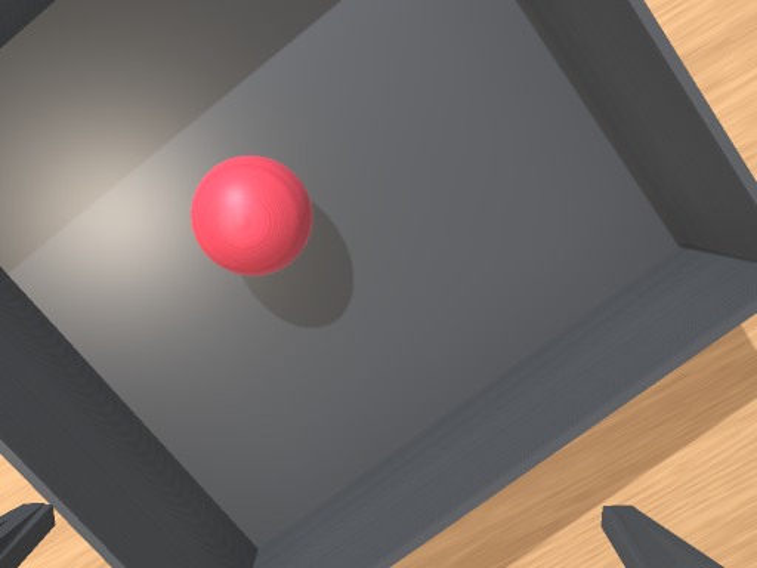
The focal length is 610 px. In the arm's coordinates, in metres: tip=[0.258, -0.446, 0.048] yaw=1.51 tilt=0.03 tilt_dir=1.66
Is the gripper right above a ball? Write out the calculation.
Ball: pixel (252, 215)
Where the gripper would land: (346, 329)
Offset right in the image ≈ -0.028 m
Offset up in the image ≈ 0.050 m
Image right, in the arm's axes = (cos(yaw), sin(yaw)) = (cos(1.51), sin(1.51)) = (0.061, 0.998)
Image up, in the arm's axes = (-sin(yaw), cos(yaw)) = (-0.998, 0.061)
Move = offset right × image right + offset up × image up = -0.028 × (0.061, 0.998) + 0.050 × (-0.998, 0.061) = (-0.052, -0.025) m
New position = tip + move = (0.258, -0.446) + (-0.052, -0.025) = (0.206, -0.471) m
Length of the move = √((-0.052)² + (-0.025)²) = 0.058 m
Lined up (within 0.02 m)? 0.058 ≥ 0.02, so no
